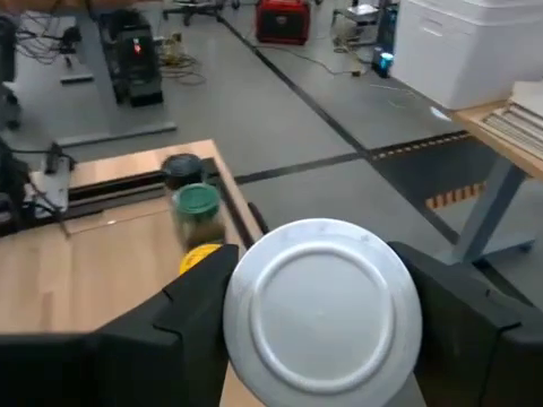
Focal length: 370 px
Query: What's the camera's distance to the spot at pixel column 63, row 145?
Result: 2281 mm
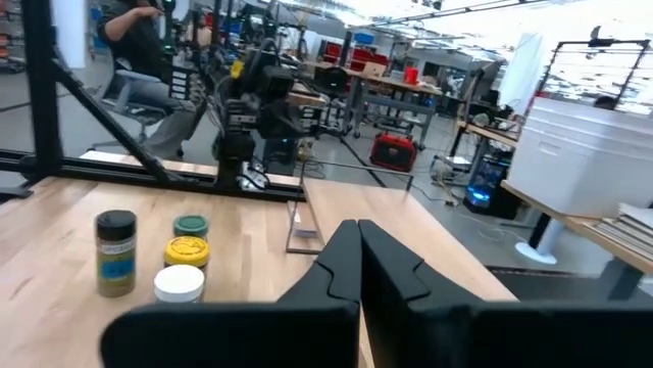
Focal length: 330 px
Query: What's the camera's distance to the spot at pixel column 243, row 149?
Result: 743 mm
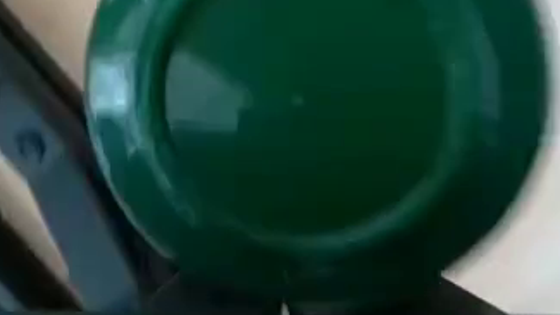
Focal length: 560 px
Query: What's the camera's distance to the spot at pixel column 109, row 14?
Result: 63 mm
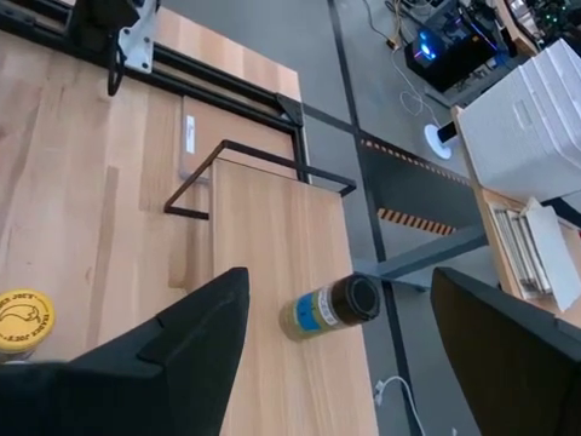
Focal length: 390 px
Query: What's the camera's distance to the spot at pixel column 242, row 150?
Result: 435 mm
